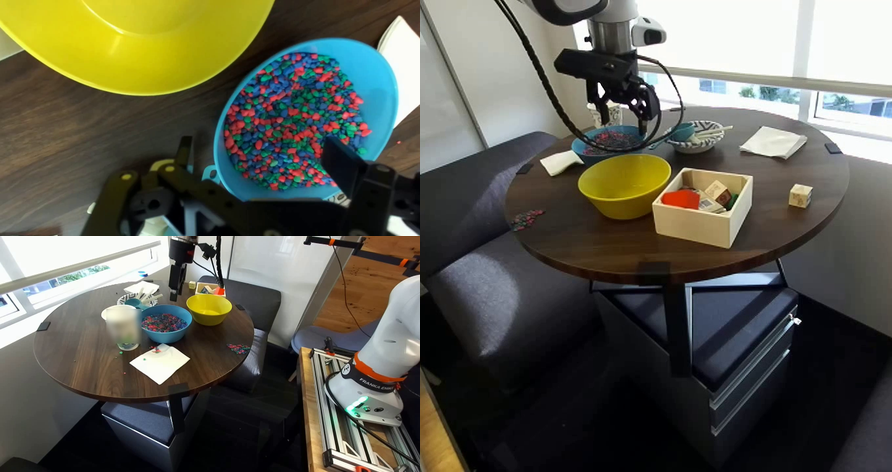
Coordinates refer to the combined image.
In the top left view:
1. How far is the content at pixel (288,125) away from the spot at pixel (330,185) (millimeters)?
82 millimeters
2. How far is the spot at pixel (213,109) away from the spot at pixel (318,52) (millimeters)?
115 millimeters
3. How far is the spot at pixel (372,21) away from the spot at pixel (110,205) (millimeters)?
288 millimeters
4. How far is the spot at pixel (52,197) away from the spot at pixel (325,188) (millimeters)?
301 millimeters
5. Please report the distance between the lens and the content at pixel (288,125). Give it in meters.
0.246 meters
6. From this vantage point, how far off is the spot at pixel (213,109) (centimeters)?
25.9 centimeters
